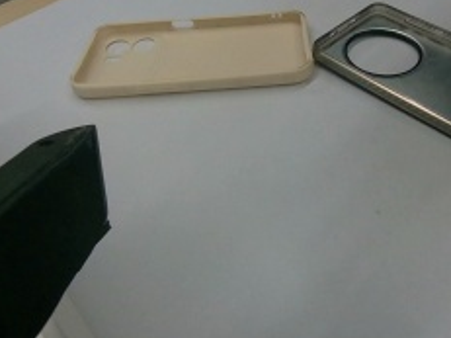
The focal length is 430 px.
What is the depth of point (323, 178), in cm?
22.5
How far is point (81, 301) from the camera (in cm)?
18.4
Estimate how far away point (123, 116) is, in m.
0.272
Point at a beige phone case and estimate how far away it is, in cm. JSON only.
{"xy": [194, 53], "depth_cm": 31.8}
